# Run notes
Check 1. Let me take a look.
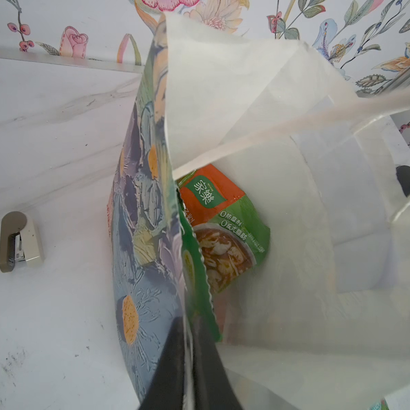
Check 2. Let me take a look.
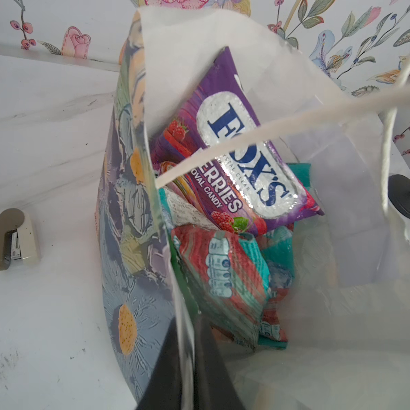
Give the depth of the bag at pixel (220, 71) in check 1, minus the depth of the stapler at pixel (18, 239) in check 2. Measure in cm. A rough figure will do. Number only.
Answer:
-13
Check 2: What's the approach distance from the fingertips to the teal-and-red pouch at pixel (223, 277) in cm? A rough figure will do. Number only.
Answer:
3
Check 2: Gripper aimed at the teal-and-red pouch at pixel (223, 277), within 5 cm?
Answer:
Yes
